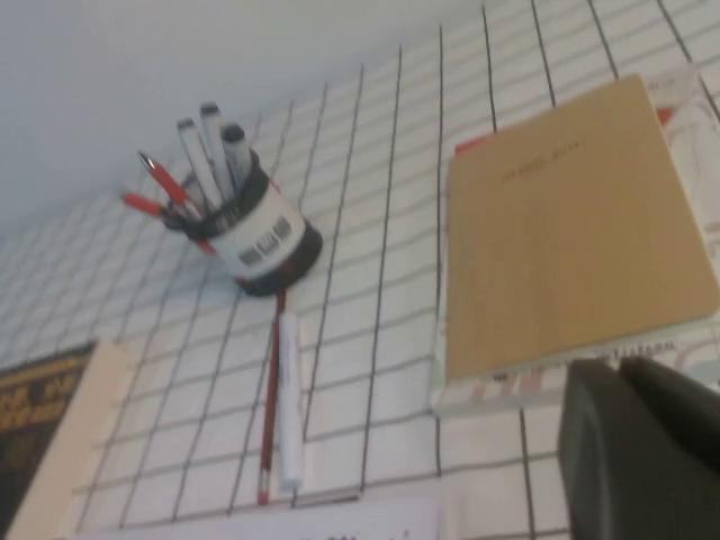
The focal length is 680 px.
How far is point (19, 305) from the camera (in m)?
0.838
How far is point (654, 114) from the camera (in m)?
0.420
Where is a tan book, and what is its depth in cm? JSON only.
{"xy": [574, 225], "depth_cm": 39.8}
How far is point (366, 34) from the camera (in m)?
0.752
